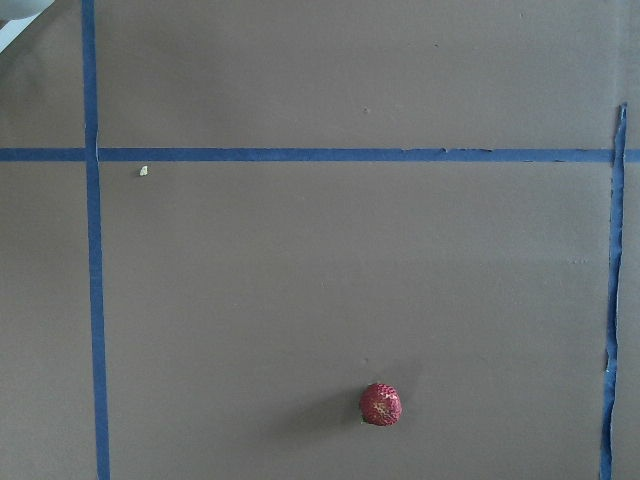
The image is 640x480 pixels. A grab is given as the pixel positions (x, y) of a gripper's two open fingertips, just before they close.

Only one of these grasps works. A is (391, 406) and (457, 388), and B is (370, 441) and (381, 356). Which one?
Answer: B

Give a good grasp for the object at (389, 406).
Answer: [[345, 410], [409, 387]]

